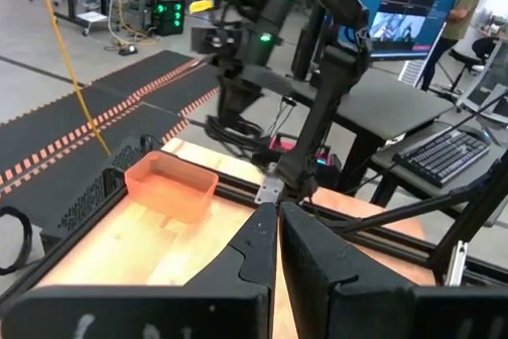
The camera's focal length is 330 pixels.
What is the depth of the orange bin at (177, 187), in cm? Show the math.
Physical size ≈ 19.5 cm
Edge pixels: (129, 169), (210, 202)
Apparent size = √((210 - 129)² + (202 - 169)²) = 87 px
Distance from the camera = focal length · physical size / apparent size = 330 · 19.5 / 87 = 74.0 cm
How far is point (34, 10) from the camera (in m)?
4.302
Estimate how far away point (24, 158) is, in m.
1.983
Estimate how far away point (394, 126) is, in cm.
103.1
